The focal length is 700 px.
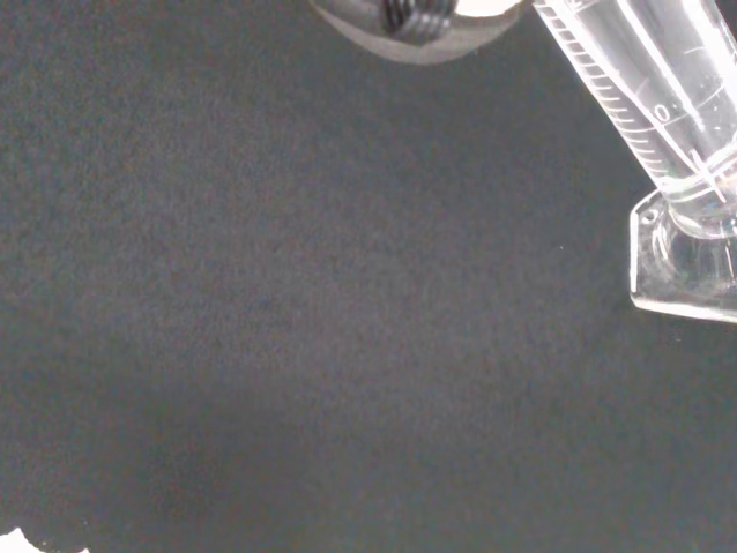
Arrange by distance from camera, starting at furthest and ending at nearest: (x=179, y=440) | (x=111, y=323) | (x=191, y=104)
(x=179, y=440) → (x=111, y=323) → (x=191, y=104)

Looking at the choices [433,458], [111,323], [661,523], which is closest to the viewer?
[111,323]

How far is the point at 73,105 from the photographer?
0.271 metres

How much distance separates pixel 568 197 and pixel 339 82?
112 millimetres

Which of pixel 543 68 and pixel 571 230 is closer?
pixel 543 68

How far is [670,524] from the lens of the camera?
393 mm

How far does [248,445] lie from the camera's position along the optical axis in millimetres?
340

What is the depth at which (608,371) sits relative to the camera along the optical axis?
349 millimetres

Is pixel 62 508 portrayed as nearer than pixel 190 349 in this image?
No

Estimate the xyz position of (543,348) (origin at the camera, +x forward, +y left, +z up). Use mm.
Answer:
(339, -84, -34)

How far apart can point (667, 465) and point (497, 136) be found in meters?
0.207

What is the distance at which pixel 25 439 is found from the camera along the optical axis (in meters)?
0.325

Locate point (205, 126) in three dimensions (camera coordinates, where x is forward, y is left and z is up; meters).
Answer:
(0.279, 0.064, 0.059)

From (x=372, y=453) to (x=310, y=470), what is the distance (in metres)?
0.032

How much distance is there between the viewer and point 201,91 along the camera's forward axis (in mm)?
274

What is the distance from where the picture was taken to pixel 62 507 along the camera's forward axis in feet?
1.119

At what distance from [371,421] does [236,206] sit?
4.95 inches

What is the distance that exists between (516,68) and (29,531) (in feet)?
1.019

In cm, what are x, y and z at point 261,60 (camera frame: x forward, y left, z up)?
(27.2, 4.1, 8.3)

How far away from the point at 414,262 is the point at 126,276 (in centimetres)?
12.3

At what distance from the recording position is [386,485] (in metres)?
0.360

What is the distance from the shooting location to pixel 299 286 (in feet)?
1.022
